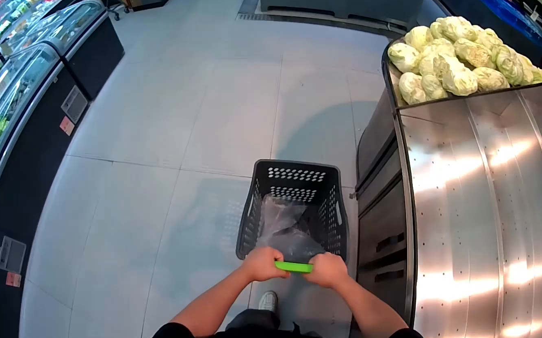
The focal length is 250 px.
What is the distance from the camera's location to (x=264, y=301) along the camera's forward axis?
126.0 cm

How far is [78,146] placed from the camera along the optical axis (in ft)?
6.106

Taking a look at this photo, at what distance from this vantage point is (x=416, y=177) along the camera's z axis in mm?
765

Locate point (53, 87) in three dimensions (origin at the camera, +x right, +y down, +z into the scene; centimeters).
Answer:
(-195.4, -75.1, 153.1)

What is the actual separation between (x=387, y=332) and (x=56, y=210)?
231.3cm

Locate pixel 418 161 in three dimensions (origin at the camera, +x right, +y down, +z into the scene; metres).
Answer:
(0.540, -0.024, 0.797)

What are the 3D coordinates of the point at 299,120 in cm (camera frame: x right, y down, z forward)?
(22.8, -37.6, 193.8)

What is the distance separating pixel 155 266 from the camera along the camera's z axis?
1383mm

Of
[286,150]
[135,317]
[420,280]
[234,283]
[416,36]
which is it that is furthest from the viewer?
[286,150]

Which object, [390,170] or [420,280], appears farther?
[390,170]

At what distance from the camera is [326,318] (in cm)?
126.0

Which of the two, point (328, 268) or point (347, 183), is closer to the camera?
point (328, 268)

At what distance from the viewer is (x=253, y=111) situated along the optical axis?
197.1 centimetres

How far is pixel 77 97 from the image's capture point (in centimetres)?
190.5

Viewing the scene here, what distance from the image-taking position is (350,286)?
0.474 meters

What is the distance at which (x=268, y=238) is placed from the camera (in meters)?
1.238

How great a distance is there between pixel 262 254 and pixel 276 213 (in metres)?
0.756

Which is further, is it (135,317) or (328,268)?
(135,317)

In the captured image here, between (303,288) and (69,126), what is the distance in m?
2.461

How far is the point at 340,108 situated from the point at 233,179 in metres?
1.058

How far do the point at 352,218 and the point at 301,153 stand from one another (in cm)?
60.9

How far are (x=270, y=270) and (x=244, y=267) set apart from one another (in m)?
0.061

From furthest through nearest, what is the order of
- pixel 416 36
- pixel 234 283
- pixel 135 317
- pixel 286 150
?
pixel 286 150 → pixel 135 317 → pixel 416 36 → pixel 234 283
